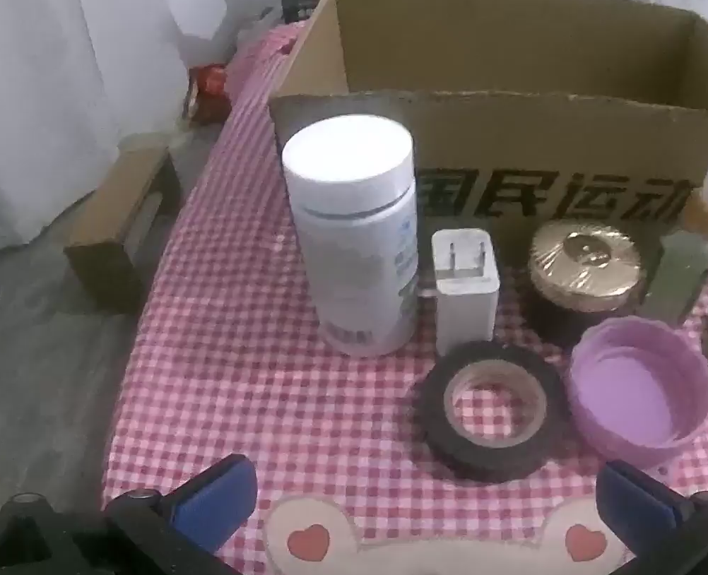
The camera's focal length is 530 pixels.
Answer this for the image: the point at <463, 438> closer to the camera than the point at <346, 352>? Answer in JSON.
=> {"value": true}
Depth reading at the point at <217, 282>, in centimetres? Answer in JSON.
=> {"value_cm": 30.7}
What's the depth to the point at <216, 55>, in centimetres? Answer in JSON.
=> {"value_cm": 154.6}
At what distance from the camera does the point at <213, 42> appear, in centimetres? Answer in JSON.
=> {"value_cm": 152.3}
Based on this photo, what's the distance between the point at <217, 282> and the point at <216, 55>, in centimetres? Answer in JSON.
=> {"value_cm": 149.0}
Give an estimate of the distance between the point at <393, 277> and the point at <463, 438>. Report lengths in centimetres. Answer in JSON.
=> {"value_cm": 7.3}
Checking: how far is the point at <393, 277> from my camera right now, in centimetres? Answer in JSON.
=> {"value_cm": 22.3}
